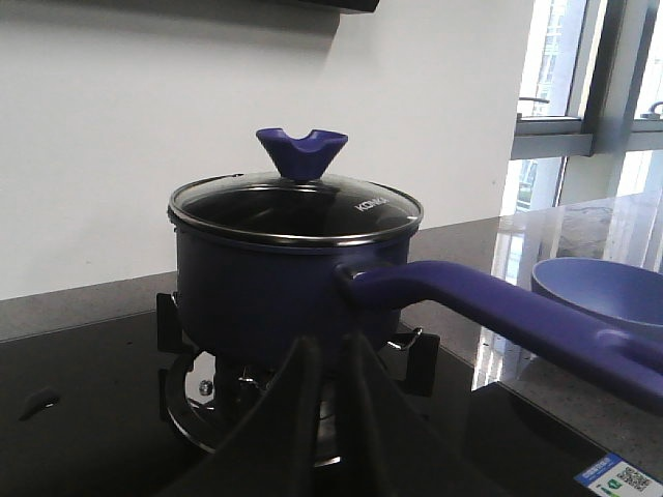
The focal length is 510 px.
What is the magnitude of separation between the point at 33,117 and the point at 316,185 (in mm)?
306

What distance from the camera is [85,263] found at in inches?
21.37

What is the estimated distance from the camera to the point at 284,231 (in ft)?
0.913

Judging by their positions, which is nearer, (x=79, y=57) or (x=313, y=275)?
(x=313, y=275)

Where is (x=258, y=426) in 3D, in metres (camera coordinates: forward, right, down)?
(0.072, -0.010, 0.028)

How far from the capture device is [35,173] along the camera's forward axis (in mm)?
490

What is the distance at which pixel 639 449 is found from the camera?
35.7 centimetres

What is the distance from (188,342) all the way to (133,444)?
96mm

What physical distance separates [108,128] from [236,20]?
0.180 metres

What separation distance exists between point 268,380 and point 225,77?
37.5 centimetres

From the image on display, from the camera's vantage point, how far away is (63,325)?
0.472 metres

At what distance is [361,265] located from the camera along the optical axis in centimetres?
28.0

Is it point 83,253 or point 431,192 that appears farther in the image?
point 431,192

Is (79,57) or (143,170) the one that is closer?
(79,57)

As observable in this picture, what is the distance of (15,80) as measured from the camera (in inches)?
18.13

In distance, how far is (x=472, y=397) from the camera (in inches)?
15.89

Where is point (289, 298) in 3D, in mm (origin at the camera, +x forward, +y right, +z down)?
(281, -24, 39)

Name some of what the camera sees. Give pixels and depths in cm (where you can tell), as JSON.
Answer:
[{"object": "pot", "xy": [270, 291], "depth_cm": 28.1}, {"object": "glass lid", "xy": [295, 202]}, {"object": "blue knob", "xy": [301, 150], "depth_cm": 33.0}]
